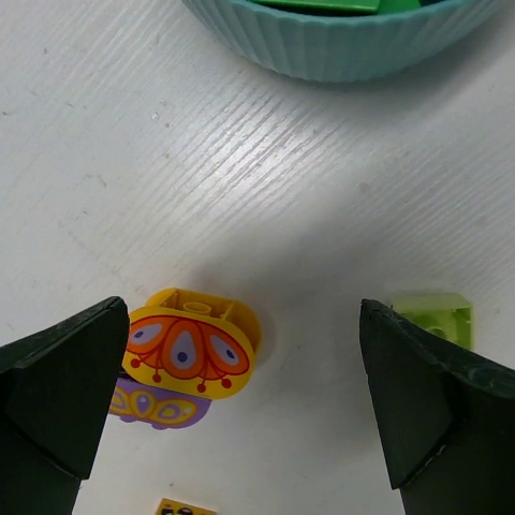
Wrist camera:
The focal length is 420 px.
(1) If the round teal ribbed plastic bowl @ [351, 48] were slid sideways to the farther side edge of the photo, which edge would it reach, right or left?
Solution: left
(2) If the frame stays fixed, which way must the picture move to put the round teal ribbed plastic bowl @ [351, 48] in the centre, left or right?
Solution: left
